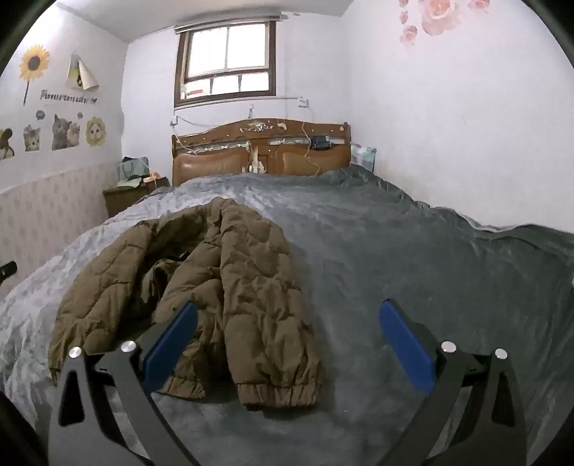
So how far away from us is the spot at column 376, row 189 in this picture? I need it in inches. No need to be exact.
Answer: 54in
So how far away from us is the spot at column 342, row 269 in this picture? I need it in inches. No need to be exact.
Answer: 20in
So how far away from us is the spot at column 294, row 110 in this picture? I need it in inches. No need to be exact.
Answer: 77in
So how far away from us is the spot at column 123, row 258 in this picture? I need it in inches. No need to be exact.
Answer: 14in
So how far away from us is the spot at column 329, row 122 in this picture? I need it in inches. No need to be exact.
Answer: 80in
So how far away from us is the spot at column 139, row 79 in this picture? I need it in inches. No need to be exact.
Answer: 62in
